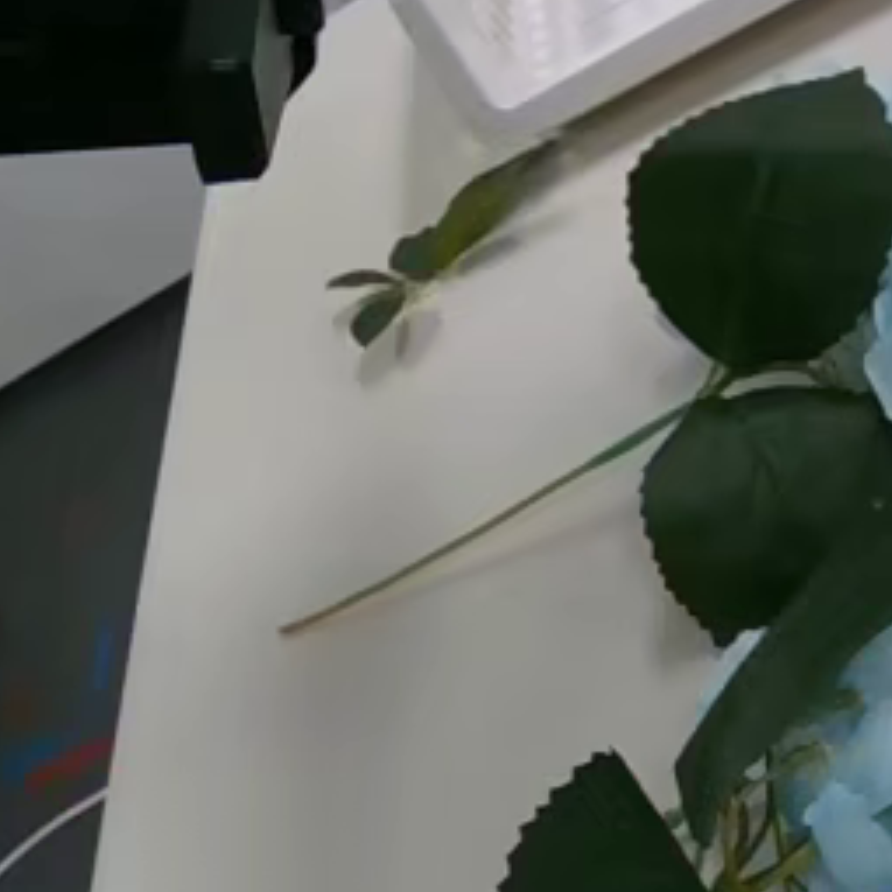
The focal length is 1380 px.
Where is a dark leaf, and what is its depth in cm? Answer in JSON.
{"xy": [771, 225], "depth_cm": 41.7}
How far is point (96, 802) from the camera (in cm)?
187.2
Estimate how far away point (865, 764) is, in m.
0.25
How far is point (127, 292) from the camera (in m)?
2.83
